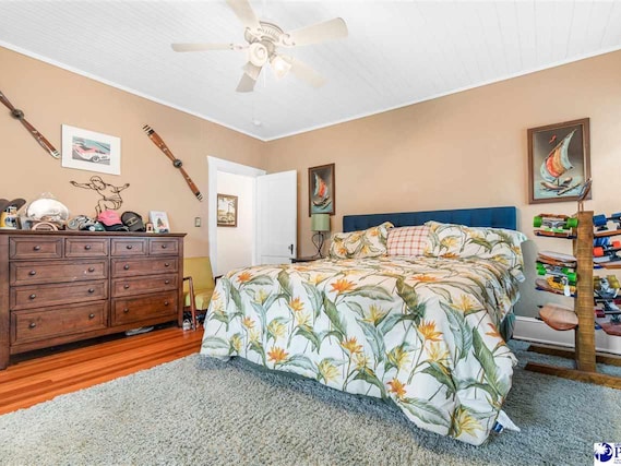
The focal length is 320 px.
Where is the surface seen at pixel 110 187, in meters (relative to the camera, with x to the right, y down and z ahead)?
(-2.11, -0.48, 3.42)

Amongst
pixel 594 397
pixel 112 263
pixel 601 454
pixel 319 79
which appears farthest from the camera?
pixel 112 263

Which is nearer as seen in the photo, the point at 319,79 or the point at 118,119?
the point at 319,79

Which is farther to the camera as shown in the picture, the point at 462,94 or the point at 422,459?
the point at 462,94

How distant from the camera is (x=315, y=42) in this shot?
213 cm

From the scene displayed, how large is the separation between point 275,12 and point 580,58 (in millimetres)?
2760

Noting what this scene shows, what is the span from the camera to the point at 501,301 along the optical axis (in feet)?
6.59

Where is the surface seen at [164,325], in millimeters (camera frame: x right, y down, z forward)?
(-1609, 1021, 3561)

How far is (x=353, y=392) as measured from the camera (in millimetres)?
1737

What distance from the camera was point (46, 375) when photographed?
89.5 inches

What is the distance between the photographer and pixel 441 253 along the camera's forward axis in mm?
2939

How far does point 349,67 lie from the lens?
10.1ft

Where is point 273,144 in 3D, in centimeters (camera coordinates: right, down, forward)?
(-60, -143, 520)

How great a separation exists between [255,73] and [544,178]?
278 centimetres

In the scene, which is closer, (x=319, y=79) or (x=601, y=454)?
(x=601, y=454)

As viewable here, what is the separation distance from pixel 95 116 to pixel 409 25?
3101mm

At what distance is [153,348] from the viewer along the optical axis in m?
2.84

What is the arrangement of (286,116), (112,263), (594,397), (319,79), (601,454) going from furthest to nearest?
(286,116), (112,263), (319,79), (594,397), (601,454)

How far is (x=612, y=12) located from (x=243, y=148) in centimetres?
414

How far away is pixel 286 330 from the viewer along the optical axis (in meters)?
2.01

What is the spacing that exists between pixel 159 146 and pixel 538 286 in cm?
403

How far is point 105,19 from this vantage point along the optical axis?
7.98ft

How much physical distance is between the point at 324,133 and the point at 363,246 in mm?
1997
